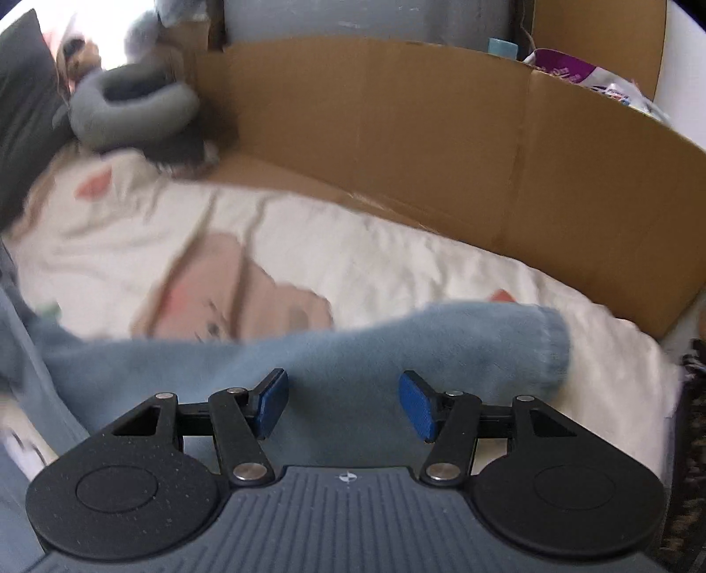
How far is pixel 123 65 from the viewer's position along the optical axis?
0.415m

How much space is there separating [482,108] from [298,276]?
0.727ft

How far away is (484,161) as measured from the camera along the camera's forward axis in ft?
0.864

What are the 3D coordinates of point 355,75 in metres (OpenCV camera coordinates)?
(0.004, -0.252, 0.304)

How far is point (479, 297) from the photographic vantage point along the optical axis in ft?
0.847

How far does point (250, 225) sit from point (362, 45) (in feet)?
0.768

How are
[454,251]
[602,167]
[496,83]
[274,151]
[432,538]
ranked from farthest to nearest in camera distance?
[274,151] > [454,251] > [496,83] > [602,167] > [432,538]

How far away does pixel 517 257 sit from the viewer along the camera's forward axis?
0.972 feet

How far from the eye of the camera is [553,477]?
45mm

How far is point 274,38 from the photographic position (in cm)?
35.1

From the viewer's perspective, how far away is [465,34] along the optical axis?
273 millimetres

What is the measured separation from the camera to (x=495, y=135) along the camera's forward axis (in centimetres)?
24.1

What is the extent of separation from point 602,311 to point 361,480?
290mm

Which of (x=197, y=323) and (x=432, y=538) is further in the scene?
(x=197, y=323)

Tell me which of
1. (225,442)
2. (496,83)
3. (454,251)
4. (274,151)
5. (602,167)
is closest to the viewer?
(225,442)

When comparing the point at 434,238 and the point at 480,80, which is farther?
the point at 434,238

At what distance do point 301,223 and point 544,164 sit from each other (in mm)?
241

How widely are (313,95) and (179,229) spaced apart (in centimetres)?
23.3

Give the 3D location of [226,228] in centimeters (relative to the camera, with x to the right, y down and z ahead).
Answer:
(-13.3, -7.7, 32.5)

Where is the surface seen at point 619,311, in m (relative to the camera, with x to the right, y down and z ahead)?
(0.261, 0.010, 0.243)

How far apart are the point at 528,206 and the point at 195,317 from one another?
0.301 meters

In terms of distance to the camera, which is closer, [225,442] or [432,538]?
[432,538]

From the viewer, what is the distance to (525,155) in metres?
0.226
